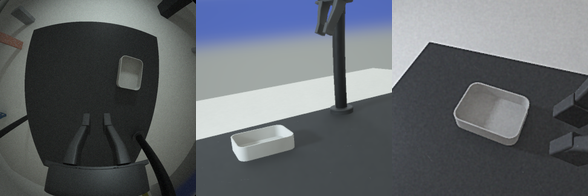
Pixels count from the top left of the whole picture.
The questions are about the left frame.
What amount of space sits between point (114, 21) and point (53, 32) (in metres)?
1.142

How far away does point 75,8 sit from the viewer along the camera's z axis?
2.833ft

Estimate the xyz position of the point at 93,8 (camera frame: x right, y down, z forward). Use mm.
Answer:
(-57, -1519, 886)

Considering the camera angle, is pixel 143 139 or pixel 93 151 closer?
pixel 143 139

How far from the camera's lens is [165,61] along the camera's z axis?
42.92 inches

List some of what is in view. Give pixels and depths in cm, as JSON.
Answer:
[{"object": "tray", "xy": [129, 73], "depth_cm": 42.5}]

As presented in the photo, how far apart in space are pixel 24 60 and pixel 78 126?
150.9 centimetres

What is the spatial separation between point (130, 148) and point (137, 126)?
18.2 centimetres

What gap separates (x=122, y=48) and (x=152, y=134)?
1.618m

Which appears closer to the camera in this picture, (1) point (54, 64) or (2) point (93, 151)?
(1) point (54, 64)

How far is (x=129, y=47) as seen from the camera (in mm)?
402

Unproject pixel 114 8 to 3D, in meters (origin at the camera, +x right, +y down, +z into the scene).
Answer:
(0.294, -1.575, 0.890)

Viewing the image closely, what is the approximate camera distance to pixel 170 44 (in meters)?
1.027

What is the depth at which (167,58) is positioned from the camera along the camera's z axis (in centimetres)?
107.8

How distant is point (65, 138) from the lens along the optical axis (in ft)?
1.578

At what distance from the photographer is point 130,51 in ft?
1.330

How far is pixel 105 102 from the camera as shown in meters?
0.449
